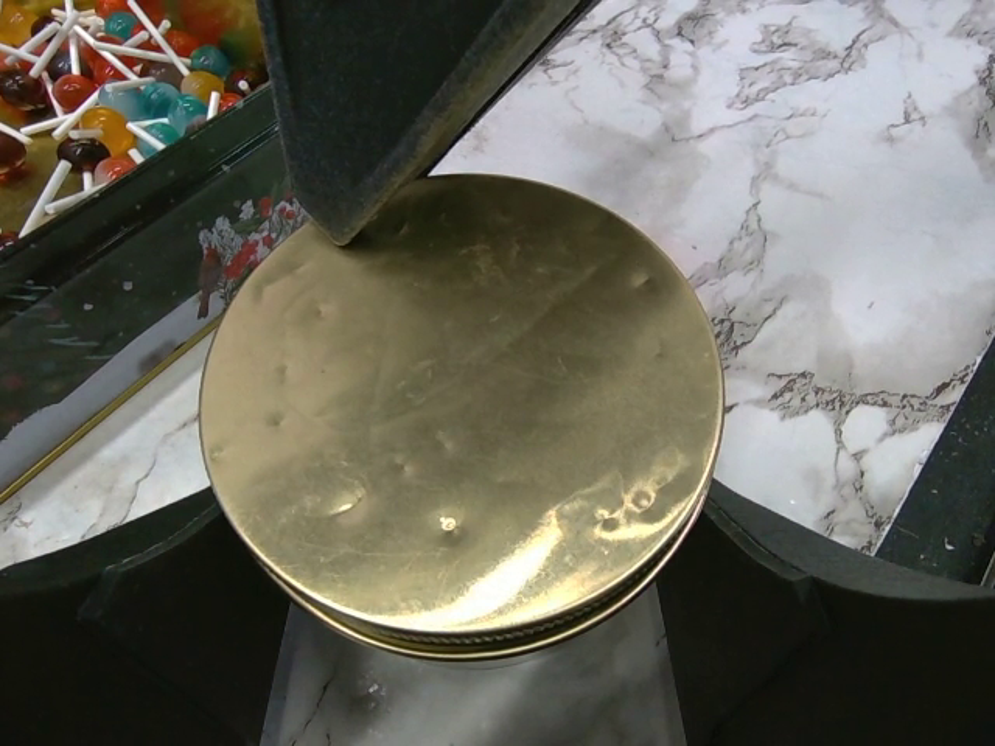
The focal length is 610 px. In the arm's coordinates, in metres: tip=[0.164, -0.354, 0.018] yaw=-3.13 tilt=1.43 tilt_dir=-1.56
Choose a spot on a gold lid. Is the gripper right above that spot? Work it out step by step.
Gold lid: at (467, 412)
Going straight down, the gripper lands at: (475, 457)
Error right in the picture ≈ 0.000 m
Error up in the picture ≈ -0.019 m (measured parallel to the ground, though from here the point appears above the landing spot)
Picture right, in the arm's axes = (cos(yaw), sin(yaw)) = (cos(-3.13), sin(-3.13)) = (-1.000, -0.012)
Picture up, in the arm's axes = (-sin(yaw), cos(yaw)) = (0.012, -1.000)
Move = error right · picture right + error up · picture up = 0.000 · (-1.000, -0.012) + (-0.019) · (0.012, -1.000) = (0.000, 0.019) m
Goal = tip + move = (0.164, -0.354) + (0.000, 0.019) = (0.164, -0.335) m
Distance to move = √(0.000² + 0.019²) = 0.019 m
Lined up (within 0.02 m)? 0.019 < 0.02, so yes
